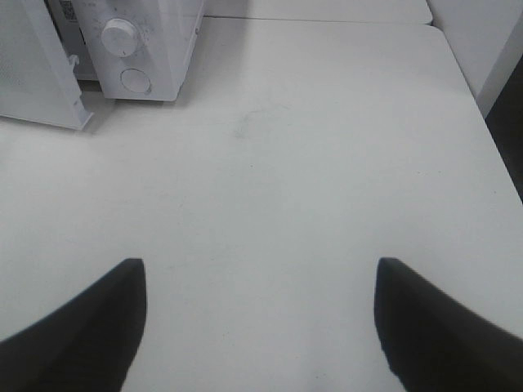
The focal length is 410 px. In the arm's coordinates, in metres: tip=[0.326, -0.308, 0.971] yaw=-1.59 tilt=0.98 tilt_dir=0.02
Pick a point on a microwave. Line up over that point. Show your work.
Microwave: pixel (156, 42)
Spot straight below the gripper: below the image
Offset right in the image ≈ -0.120 m
Offset up in the image ≈ 0.347 m
Image right, in the arm's axes = (cos(yaw), sin(yaw)) = (cos(-1.59), sin(-1.59)) = (-0.019, -1.000)
Image up, in the arm's axes = (-sin(yaw), cos(yaw)) = (1.000, -0.019)
Move = offset right × image right + offset up × image up = -0.120 × (-0.019, -1.000) + 0.347 × (1.000, -0.019) = (0.349, 0.113) m
New position = tip + move = (0.326, -0.308) + (0.349, 0.113) = (0.675, -0.195) m
Length of the move = √(0.349² + 0.113²) = 0.367 m
Already lined up (within 0.02 m)? 0.367 ≥ 0.02, so no
